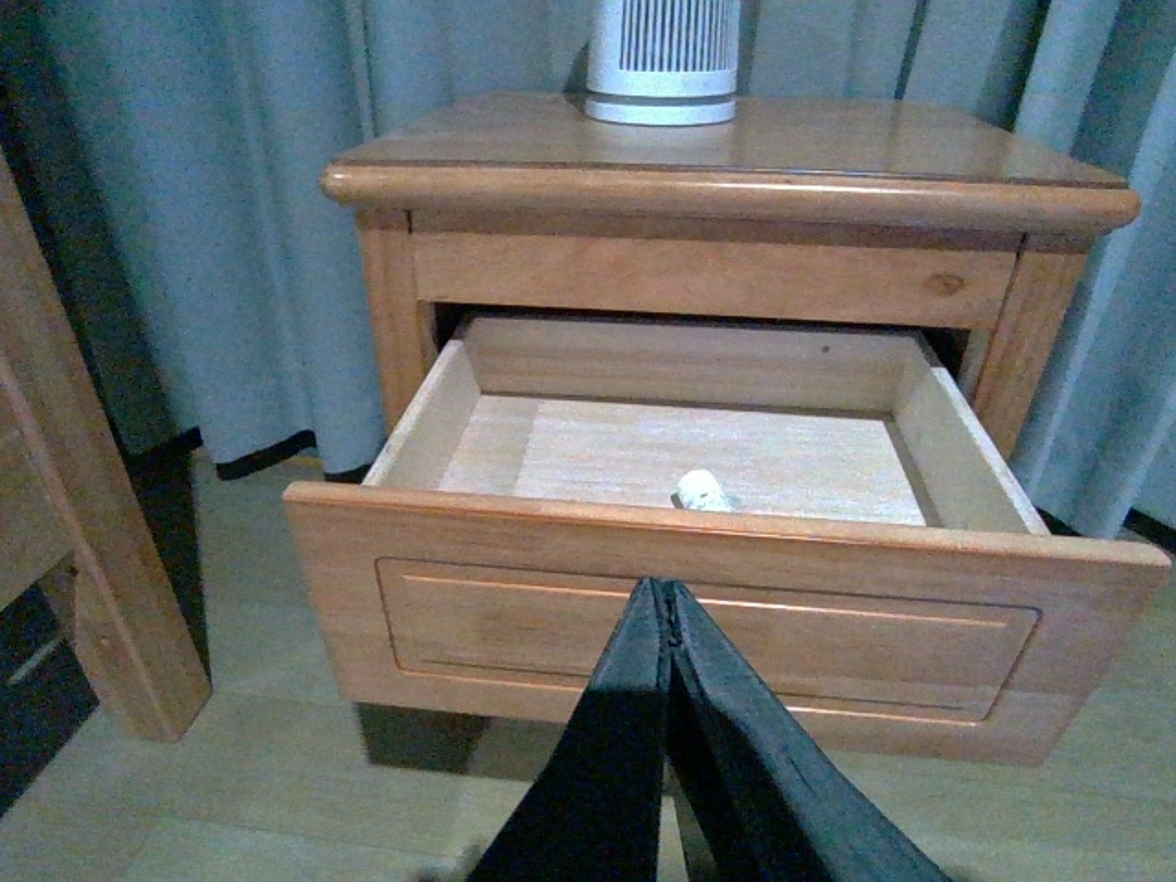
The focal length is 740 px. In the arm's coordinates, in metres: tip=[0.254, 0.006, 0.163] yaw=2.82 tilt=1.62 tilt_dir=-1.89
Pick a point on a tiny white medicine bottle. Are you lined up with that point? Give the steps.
Tiny white medicine bottle: pixel (699, 491)
Spot straight below the gripper: below the image
Error right in the image ≈ 0.068 m
Error up in the image ≈ 0.333 m
Image right, in the arm's axes = (cos(yaw), sin(yaw)) = (cos(2.82), sin(2.82)) = (-0.949, 0.316)
Image up, in the arm's axes = (-sin(yaw), cos(yaw)) = (-0.316, -0.949)
Move = error right × image right + error up × image up = 0.068 × (-0.949, 0.316) + 0.333 × (-0.316, -0.949) = (-0.170, -0.295) m
Target = tip + move = (0.254, 0.006) + (-0.170, -0.295) = (0.084, -0.289) m
Distance to move = √((-0.170)² + (-0.295)²) = 0.340 m
Lined up (within 0.02 m)? 0.340 ≥ 0.02, so no
